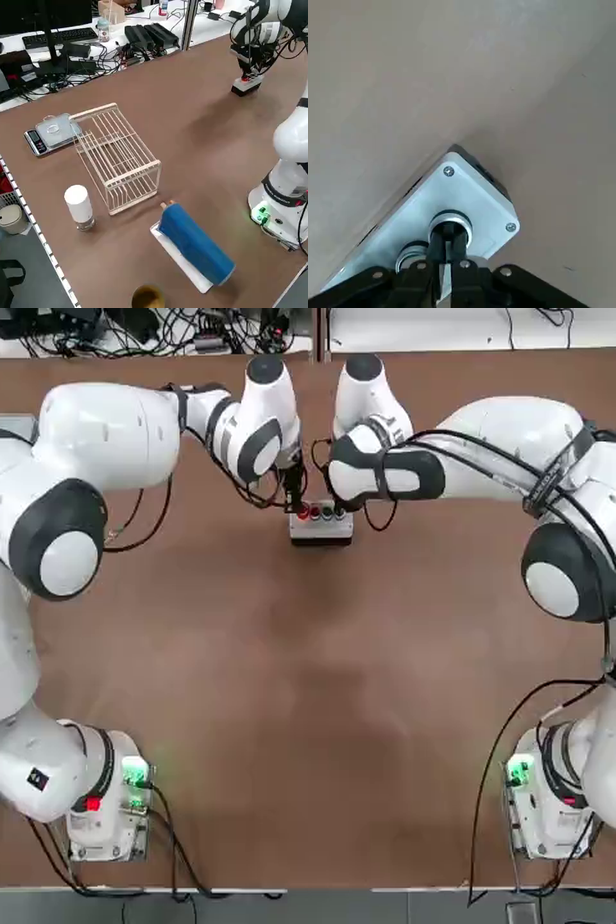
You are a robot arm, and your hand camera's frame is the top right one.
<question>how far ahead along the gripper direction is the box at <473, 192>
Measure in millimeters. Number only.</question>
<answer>11</answer>
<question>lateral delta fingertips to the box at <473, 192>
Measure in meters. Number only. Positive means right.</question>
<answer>0.014</answer>
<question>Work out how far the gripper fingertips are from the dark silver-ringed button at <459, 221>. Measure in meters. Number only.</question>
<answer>0.013</answer>
